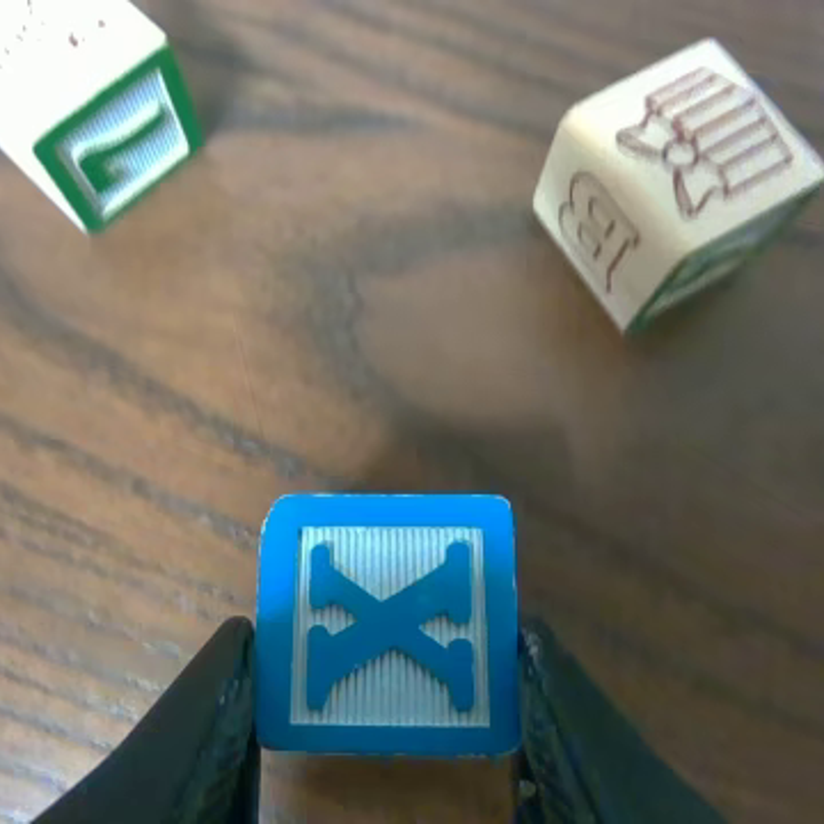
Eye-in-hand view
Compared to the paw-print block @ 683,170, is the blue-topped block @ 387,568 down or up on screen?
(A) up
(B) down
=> B
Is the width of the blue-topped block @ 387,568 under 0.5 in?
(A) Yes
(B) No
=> B
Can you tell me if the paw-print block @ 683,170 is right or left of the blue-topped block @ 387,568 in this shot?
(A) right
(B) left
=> A
